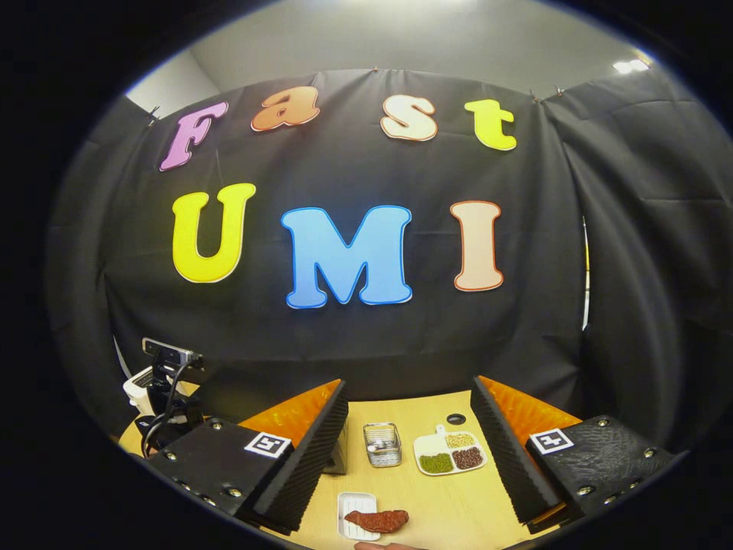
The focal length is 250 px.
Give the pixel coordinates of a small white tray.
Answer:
[359, 504]

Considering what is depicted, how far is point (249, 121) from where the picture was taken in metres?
0.57

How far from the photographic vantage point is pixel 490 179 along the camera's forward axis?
2.009 ft

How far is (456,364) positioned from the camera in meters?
0.64

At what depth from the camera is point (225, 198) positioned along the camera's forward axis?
1.898 feet

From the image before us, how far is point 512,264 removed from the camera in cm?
63.2

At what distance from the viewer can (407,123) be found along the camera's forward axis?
0.60 metres

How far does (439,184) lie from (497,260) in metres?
0.30

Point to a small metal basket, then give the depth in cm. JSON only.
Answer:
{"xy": [382, 444], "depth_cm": 40.4}

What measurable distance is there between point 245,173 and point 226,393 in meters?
0.76

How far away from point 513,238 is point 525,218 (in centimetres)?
8.7

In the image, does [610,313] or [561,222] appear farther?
[561,222]

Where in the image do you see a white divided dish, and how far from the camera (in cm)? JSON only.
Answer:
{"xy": [449, 454], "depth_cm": 36.3}

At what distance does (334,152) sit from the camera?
59.2 centimetres

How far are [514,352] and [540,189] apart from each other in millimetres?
614

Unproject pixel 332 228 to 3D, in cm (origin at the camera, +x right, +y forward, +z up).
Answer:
(-8.9, 60.9, 13.3)

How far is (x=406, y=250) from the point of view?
624 millimetres

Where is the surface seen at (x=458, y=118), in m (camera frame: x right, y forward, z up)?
(0.270, 0.593, 0.586)

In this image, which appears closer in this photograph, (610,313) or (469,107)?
(610,313)
